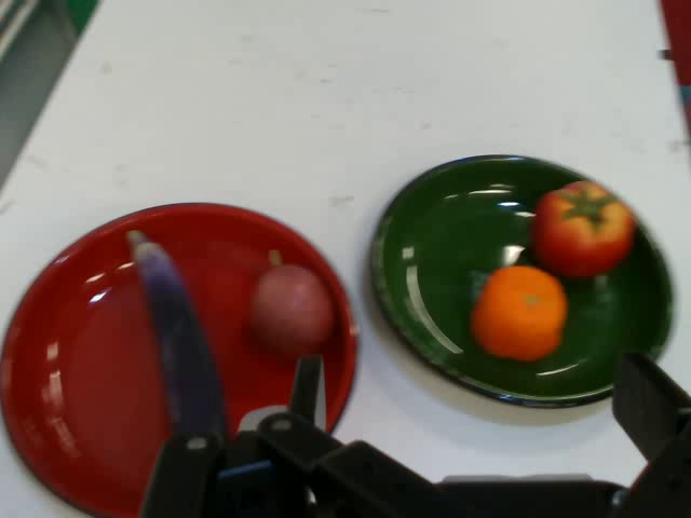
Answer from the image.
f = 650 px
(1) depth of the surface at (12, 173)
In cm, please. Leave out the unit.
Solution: 56.8
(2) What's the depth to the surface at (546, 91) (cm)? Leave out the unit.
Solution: 62.3
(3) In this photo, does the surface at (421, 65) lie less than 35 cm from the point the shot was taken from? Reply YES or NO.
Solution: NO
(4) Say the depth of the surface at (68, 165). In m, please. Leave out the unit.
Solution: 0.572
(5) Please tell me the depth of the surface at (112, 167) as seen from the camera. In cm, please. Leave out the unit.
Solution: 57.0
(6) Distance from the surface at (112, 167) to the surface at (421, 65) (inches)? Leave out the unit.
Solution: 12.1
